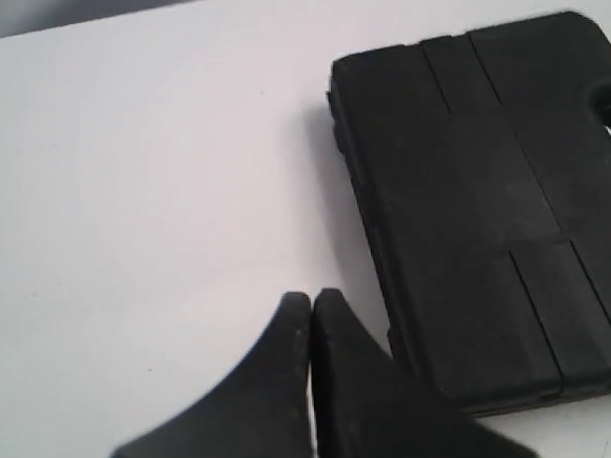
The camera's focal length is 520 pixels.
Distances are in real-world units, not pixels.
The segment joining the point at [65, 336] and the point at [483, 103] has a length of 34.1 cm.
Measured from the camera, the point at [277, 67] is 47.6 cm away.
The distance separating the point at [583, 430] and the point at [470, 85] is roughly 23.8 cm.
